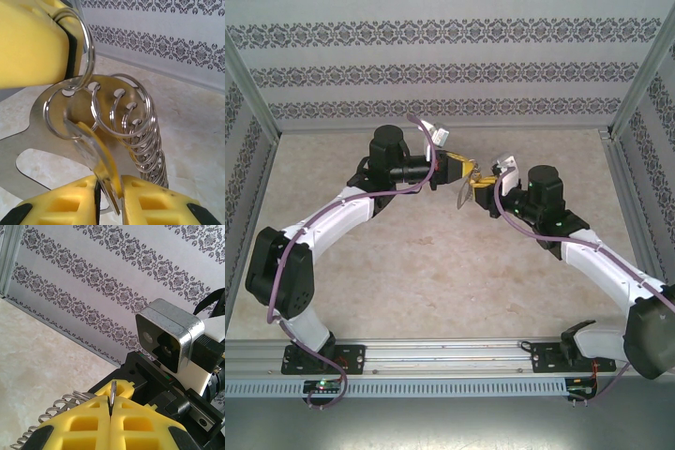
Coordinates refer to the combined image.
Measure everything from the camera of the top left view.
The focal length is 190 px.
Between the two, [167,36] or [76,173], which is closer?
[76,173]

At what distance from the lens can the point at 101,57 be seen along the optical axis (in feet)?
2.444

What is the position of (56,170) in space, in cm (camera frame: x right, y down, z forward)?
(-11.9, 12.4, 38.9)

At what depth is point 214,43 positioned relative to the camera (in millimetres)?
452

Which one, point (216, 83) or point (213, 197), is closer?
point (213, 197)

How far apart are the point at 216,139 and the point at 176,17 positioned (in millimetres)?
324

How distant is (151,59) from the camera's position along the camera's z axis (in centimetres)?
62.4

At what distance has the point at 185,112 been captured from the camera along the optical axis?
44.6cm

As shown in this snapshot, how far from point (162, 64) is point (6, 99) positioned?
552 millimetres

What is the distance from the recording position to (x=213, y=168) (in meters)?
0.333

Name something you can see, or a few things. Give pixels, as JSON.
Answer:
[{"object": "key", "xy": [94, 152]}]

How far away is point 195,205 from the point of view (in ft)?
0.205

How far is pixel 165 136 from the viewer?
0.405 m

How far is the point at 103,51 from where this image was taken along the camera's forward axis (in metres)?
0.797

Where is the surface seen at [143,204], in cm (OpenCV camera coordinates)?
(1.2, 3.6, 7.1)

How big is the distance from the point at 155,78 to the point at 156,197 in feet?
1.739

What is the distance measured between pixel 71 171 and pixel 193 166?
0.239 m

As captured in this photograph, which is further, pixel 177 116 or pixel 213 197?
pixel 177 116
